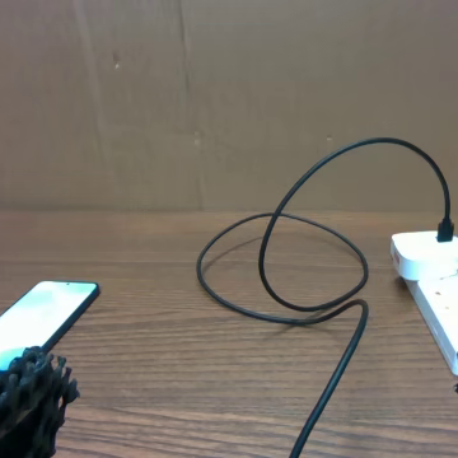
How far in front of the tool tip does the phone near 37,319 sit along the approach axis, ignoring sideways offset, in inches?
Ignoring sideways offset, the phone near 37,319 is ahead of the fingertips along the gripper's axis by 9.8 in.
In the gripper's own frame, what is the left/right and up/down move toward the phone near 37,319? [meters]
The in-plane displacement from the gripper axis to the phone near 37,319 amounts to 0.229 m left and 0.175 m down.
